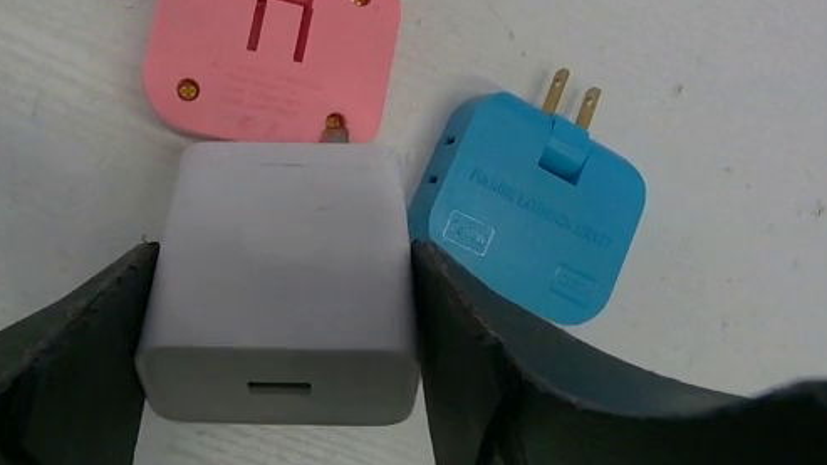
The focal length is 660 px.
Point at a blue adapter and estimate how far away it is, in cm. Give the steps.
Pixel: (520, 197)
Endpoints: (442, 132), (632, 236)
Size in pixels = sqrt((632 - 442)^2 + (236 - 132)^2) = 217 px
Real size ≈ 6.6 cm
Distance from the camera = focal length * real size / size in pixels = 660 * 6.6 / 217 = 20.1 cm
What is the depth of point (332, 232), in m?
0.135
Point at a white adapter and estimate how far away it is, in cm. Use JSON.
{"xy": [282, 311], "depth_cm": 12.3}
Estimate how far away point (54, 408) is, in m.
0.087
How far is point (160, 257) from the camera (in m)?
0.134
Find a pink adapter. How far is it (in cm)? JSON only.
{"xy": [274, 32], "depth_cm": 17.2}
